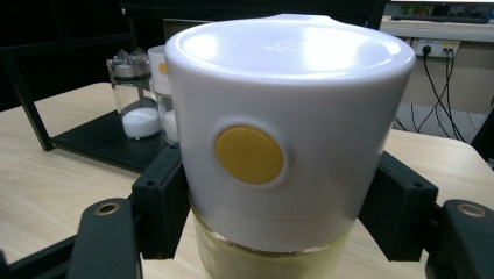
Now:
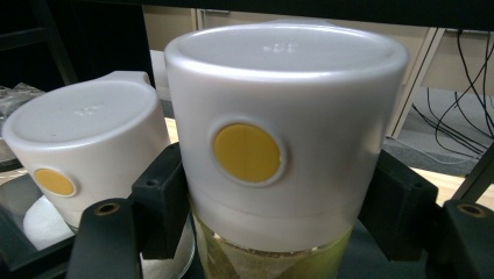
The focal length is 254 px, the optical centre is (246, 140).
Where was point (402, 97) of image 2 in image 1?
hidden
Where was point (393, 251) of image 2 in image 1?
on the gripper
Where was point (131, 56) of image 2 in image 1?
hidden
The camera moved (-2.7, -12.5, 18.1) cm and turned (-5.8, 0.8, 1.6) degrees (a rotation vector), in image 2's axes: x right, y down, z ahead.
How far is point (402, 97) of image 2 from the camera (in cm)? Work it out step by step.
Match in image 1: hidden, so can't triangulate
Depth ~ 132.9 cm
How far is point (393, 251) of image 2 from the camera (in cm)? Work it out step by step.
Match in image 1: it moves with the camera, so can't triangulate
Depth ~ 7.0 cm
